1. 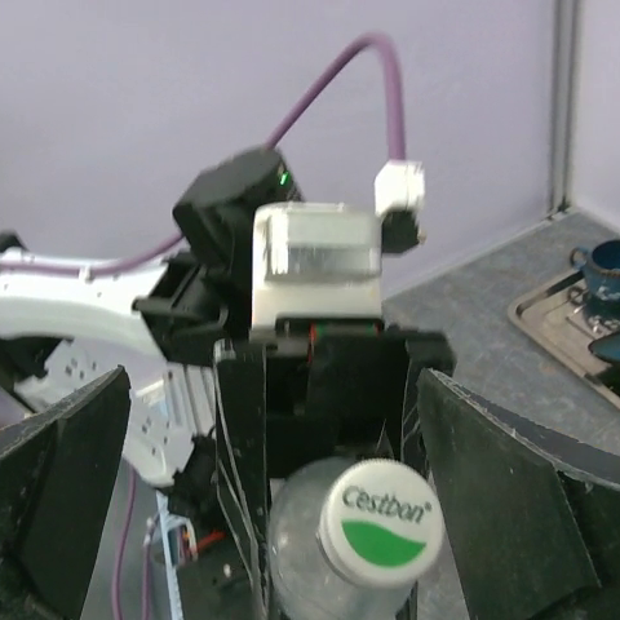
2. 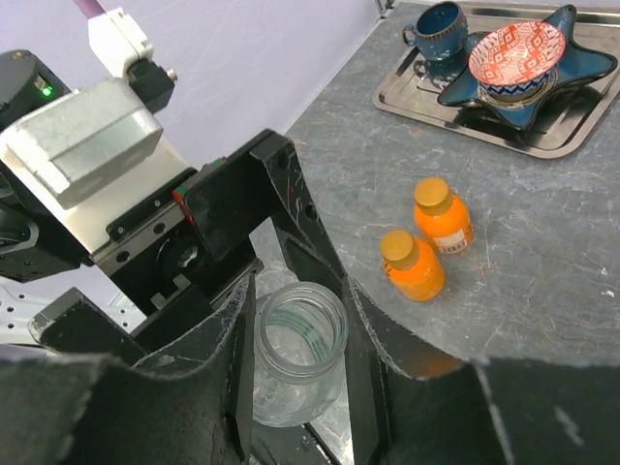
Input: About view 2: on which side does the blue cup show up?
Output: Right.
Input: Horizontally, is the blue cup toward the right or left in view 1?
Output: Right.
